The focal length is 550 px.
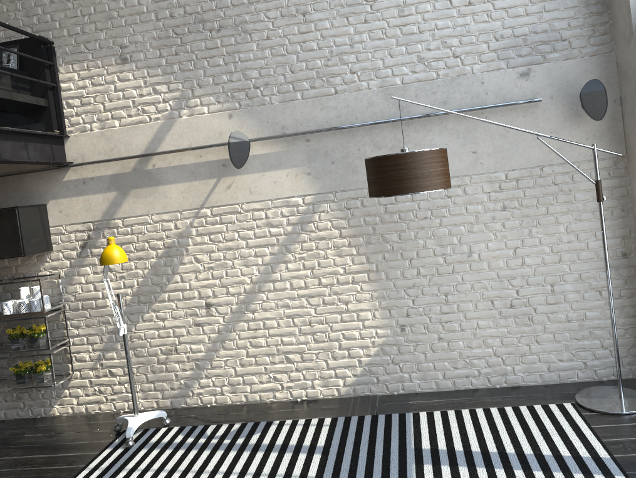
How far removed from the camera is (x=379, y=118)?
4.44 metres

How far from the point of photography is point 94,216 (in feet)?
16.1

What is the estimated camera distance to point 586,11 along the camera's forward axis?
412 centimetres

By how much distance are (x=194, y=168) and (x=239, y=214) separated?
549mm

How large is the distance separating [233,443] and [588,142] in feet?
11.5

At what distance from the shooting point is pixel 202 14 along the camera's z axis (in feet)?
15.0

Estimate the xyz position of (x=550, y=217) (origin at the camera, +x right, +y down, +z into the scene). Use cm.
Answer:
(182, -17, 434)

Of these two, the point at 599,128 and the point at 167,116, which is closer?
the point at 599,128

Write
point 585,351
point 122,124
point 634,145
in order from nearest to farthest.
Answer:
point 634,145, point 585,351, point 122,124

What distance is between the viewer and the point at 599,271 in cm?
434

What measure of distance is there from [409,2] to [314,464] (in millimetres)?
3468

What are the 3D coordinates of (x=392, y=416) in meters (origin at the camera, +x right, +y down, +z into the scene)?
(0.56, 1.32, 4.25)

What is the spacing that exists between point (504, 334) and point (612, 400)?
85 cm

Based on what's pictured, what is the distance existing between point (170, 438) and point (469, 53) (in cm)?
378

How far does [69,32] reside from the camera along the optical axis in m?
4.74

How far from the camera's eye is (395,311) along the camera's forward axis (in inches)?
181

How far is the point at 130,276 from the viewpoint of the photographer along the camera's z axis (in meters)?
4.92

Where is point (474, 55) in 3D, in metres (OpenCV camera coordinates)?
(1.23, -1.44, 4.28)

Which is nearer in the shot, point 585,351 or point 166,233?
point 585,351

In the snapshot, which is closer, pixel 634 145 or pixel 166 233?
pixel 634 145

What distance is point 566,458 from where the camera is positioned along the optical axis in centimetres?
337

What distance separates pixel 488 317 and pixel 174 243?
2694mm

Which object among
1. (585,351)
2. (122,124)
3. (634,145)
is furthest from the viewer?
(122,124)
